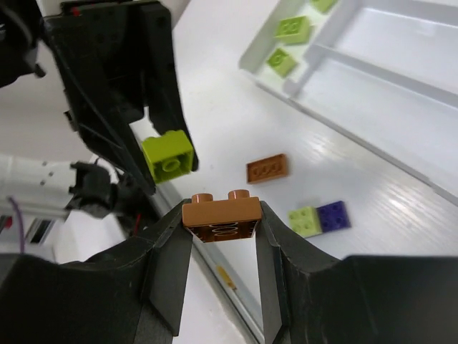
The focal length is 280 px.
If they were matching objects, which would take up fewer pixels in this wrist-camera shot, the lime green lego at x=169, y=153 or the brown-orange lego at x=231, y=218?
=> the lime green lego
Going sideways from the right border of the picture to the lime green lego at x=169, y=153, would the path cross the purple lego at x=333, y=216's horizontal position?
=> yes
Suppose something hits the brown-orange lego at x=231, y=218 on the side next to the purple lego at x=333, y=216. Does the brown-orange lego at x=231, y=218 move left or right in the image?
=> left
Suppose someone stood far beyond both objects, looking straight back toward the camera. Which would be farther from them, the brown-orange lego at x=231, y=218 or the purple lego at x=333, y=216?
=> the brown-orange lego
